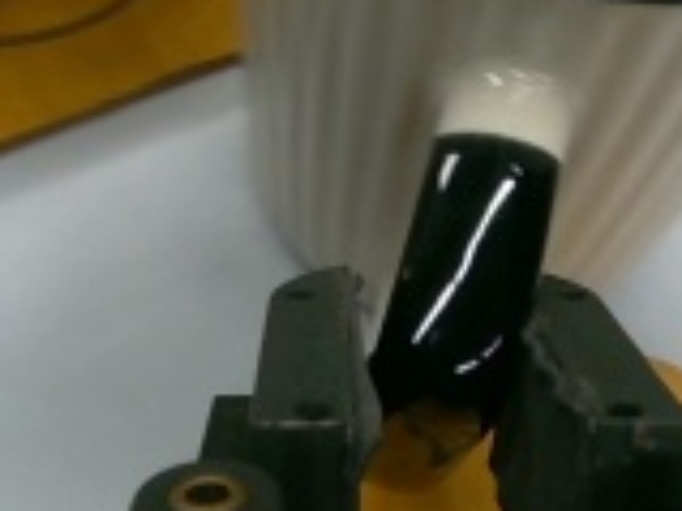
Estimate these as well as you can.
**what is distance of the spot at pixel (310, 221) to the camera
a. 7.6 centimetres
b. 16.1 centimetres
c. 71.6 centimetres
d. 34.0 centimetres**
b. 16.1 centimetres

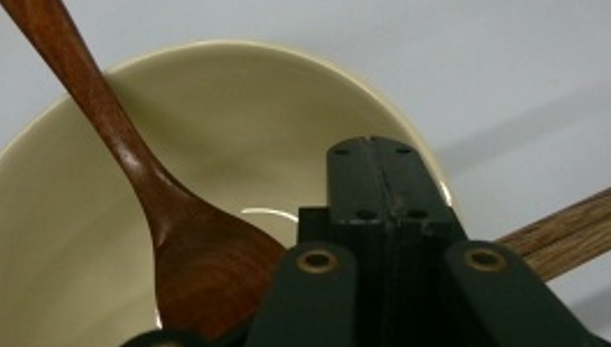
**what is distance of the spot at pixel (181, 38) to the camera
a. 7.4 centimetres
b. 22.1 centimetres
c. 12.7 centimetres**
b. 22.1 centimetres

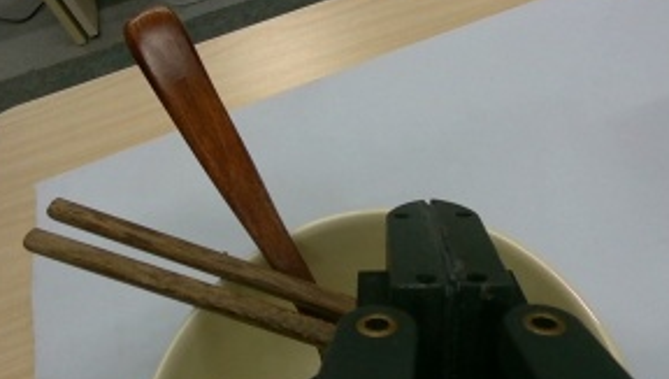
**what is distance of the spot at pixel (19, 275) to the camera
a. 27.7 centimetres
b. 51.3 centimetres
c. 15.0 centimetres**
a. 27.7 centimetres

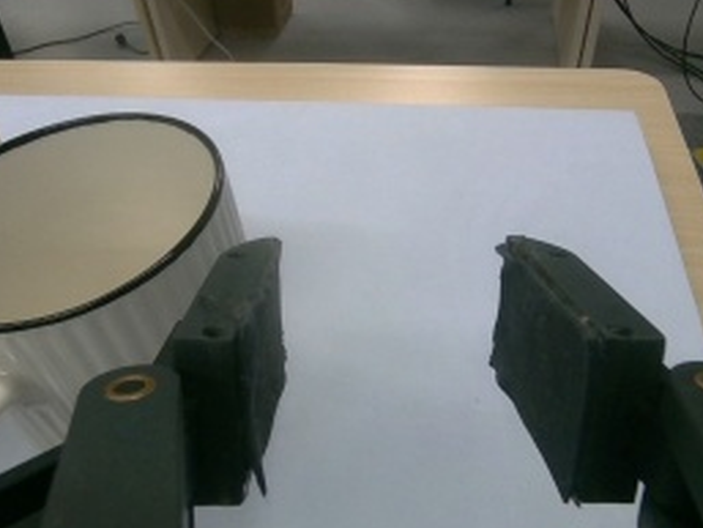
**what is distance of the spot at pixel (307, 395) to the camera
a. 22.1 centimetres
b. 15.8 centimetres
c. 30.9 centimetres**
a. 22.1 centimetres

